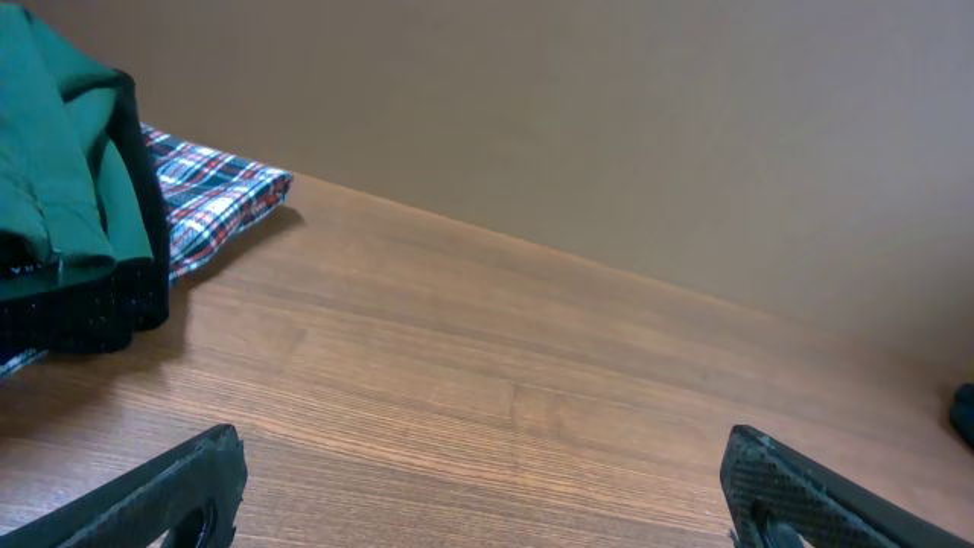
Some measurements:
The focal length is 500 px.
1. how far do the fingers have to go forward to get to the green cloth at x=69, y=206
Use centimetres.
17.5cm
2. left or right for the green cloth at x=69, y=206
left
